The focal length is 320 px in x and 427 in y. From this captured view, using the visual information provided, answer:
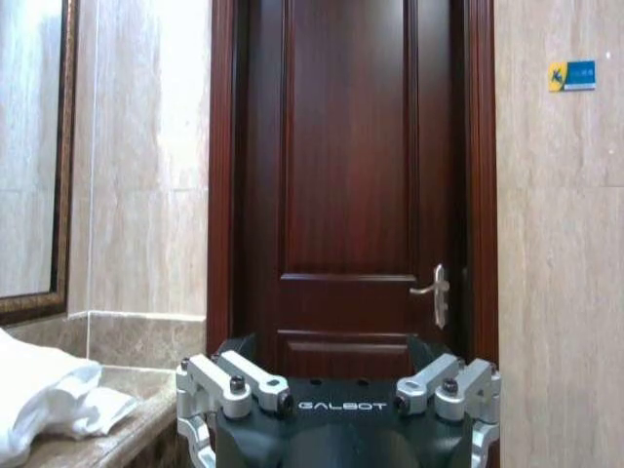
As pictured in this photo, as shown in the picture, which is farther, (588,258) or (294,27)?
(294,27)

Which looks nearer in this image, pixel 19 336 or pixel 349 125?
pixel 19 336

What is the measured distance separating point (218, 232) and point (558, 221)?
2.998 feet

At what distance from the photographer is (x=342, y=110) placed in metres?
0.990

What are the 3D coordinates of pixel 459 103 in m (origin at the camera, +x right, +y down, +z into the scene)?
(0.414, -0.294, 0.923)

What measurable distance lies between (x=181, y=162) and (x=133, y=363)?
1.479ft

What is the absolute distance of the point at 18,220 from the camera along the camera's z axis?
3.077ft

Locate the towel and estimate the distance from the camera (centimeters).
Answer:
(44, 396), 50.8 centimeters

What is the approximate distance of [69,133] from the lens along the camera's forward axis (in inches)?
32.64

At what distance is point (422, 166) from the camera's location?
37.80 inches

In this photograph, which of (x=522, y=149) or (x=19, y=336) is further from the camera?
(x=522, y=149)

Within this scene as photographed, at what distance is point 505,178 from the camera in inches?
33.50

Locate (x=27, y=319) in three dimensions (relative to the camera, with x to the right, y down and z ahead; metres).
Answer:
(-0.672, 0.140, 0.731)

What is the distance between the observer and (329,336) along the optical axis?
3.181ft

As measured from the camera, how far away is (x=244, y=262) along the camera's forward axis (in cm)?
98.6

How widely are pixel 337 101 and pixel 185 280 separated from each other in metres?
0.608

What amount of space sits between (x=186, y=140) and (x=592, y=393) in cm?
120.9

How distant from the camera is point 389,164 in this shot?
973 millimetres
